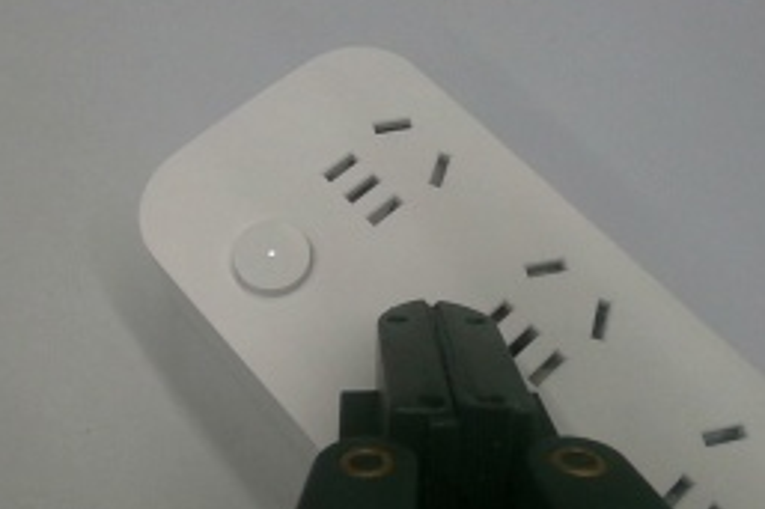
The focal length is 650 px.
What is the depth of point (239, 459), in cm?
13.8
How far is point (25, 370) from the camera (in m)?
0.144
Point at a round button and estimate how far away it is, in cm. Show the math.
Position in the image: (269, 248)
Edges: (233, 257), (311, 257)
Apparent size = 311 - 233 = 78 px
Actual size ≈ 1.4 cm
Distance = focal length × actual size / apparent size = 650 × 1.4 / 78 = 11.7 cm
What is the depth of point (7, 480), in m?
0.135
